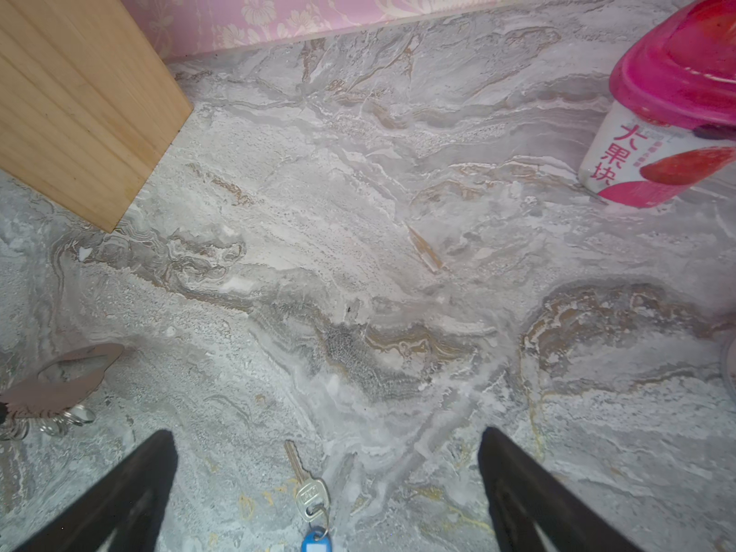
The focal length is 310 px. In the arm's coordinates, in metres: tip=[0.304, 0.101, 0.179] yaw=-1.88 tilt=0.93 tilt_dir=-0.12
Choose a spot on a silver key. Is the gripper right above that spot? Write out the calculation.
Silver key: at (310, 497)
Where the gripper would land: (371, 433)
Offset right in the image ~ -0.050 m
Offset up in the image ~ -0.041 m
Image right, in the arm's axes = (cos(yaw), sin(yaw)) = (cos(-1.88), sin(-1.88)) = (-0.304, -0.953)
Image up, in the arm's axes = (-sin(yaw), cos(yaw)) = (0.953, -0.304)
Move = offset right * image right + offset up * image up = -0.050 * (-0.304, -0.953) + (-0.041) * (0.953, -0.304) = (-0.024, 0.060) m
New position = tip + move = (0.304, 0.101) + (-0.024, 0.060) = (0.280, 0.161) m
Distance to move = sqrt((-0.024)**2 + 0.060**2) = 0.065 m
Lined up (within 0.02 m)? 0.065 >= 0.02, so no
